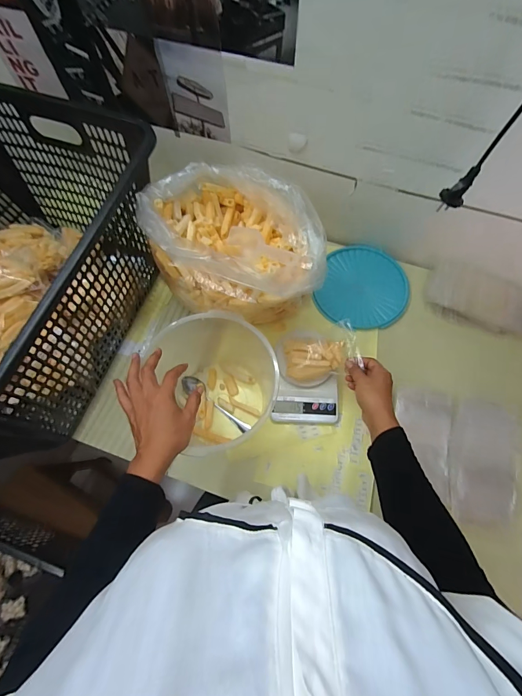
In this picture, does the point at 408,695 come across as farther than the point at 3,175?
No

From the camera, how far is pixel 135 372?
19.98 inches

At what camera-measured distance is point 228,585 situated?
0.233 metres

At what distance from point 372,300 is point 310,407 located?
278mm

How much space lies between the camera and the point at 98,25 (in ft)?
1.825

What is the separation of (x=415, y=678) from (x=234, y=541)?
0.135 meters

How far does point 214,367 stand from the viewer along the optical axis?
71.8 centimetres

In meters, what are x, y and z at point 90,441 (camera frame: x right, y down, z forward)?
(-0.326, 0.178, 0.671)

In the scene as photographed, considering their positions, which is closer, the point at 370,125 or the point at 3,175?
the point at 370,125

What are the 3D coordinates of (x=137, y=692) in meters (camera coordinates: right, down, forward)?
(-0.063, 0.175, 0.180)

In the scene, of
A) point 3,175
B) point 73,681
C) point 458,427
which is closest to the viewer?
point 73,681

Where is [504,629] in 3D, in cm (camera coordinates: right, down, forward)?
(16.4, 18.9, 23.8)

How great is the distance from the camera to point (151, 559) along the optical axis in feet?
0.871

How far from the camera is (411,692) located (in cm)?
18.1

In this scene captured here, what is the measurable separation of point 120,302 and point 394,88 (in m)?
0.547

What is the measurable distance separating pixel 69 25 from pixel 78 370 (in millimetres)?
568

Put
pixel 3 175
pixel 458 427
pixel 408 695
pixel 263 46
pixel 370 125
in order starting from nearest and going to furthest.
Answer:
pixel 408 695
pixel 263 46
pixel 370 125
pixel 458 427
pixel 3 175

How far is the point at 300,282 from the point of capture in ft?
1.656

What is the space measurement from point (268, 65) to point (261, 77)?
23mm

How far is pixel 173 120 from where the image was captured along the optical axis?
2.224 feet

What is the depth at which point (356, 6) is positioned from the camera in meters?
0.437

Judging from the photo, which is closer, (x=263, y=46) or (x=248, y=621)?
(x=248, y=621)

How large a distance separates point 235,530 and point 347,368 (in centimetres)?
39.5
